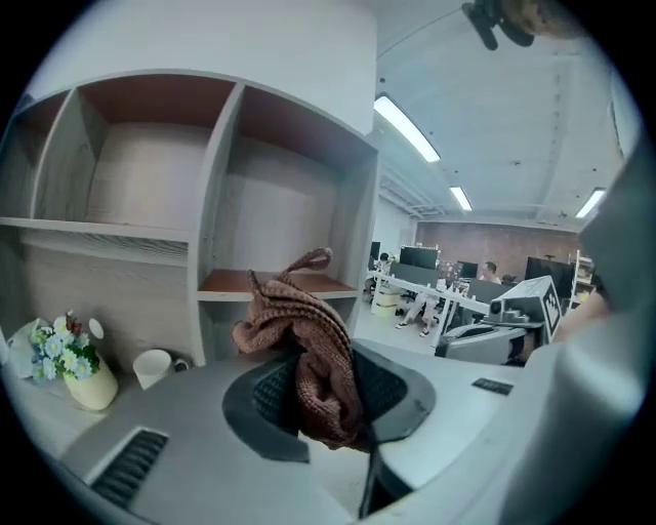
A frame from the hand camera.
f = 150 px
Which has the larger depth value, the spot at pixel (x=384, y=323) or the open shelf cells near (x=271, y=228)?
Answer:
The spot at pixel (x=384, y=323).
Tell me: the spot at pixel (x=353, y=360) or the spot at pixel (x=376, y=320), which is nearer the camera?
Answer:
The spot at pixel (x=353, y=360).
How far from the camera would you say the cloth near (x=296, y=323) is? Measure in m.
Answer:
0.09 meters.
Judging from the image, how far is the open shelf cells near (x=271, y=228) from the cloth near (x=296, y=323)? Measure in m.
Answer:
0.27 meters.
